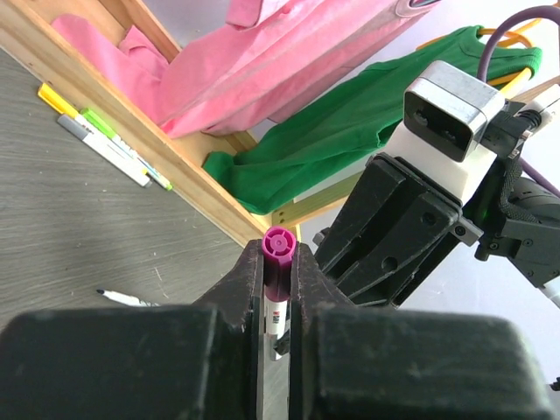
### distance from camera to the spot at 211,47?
Roughly 38.3 cm

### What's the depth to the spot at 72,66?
Roughly 35.3 cm

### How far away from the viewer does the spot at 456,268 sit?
Roughly 68.0 cm

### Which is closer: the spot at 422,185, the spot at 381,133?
The spot at 422,185

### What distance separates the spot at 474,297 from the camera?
Roughly 67.1 cm

